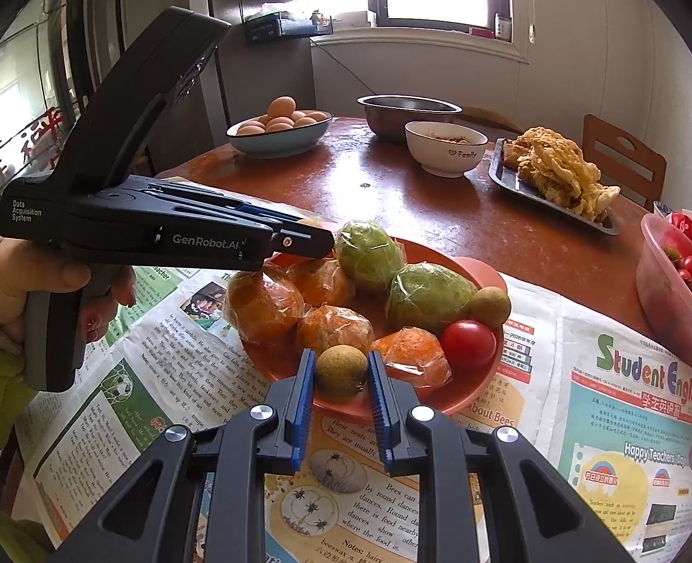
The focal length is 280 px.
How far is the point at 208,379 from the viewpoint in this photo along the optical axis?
0.15 m

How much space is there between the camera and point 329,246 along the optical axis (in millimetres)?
175

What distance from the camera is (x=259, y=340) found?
13.6cm

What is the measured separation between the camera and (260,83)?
0.78 meters

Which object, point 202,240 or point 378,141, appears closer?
point 202,240

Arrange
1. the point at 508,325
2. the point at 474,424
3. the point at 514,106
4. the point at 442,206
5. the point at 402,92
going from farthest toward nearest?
the point at 402,92 > the point at 514,106 > the point at 442,206 > the point at 508,325 > the point at 474,424

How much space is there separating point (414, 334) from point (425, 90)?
1.19 metres

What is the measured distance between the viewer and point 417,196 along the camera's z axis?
1.010 ft

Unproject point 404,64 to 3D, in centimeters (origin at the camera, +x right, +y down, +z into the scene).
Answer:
(24.3, -89.5, 89.6)

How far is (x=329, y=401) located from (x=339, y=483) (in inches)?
1.74

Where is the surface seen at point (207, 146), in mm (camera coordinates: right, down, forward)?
(-429, -427, 740)

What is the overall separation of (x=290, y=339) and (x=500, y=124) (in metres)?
1.16

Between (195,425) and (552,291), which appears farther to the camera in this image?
(552,291)

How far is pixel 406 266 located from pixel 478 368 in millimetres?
72

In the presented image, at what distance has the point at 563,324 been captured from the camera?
16.7cm

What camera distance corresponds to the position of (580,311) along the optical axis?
173mm

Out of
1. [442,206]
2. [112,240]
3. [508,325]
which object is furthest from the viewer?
[442,206]

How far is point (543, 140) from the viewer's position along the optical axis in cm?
28.6

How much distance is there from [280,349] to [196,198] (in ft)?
0.34

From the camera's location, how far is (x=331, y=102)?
3.624ft

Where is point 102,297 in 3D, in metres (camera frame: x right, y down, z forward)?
(-0.117, 0.007, 0.099)

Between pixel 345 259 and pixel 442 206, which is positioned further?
pixel 442 206
